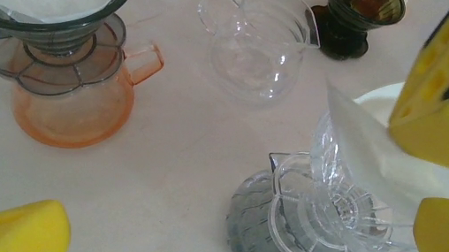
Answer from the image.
- Suppose scene points in front of the lens get negative z values. Which object's z is the maximum of the two, the orange carafe at x=72, y=110 or the grey cone at x=59, y=35?
[A] the grey cone
[B] the orange carafe
- [A] the grey cone
- Would packing the orange carafe at x=72, y=110 away shrink the tally of items left of the gripper in the camera's view?
[A] yes
[B] no
- [A] yes
- If the grey cone at x=59, y=35 and the orange carafe at x=72, y=110 swapped places, would the grey cone at x=59, y=35 look bigger to the camera afterward?
[A] yes
[B] no
- [B] no
